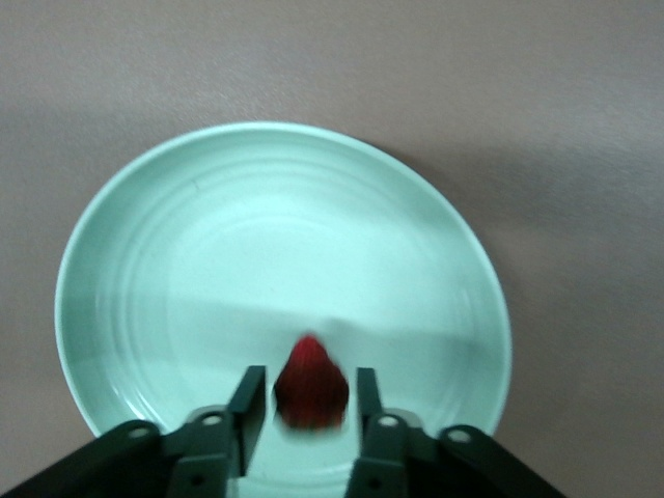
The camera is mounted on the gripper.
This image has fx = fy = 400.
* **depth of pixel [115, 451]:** 10 cm
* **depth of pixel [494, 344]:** 17 cm
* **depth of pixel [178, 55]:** 17 cm
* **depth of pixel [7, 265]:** 20 cm
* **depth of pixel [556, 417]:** 20 cm
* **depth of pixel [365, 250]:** 18 cm
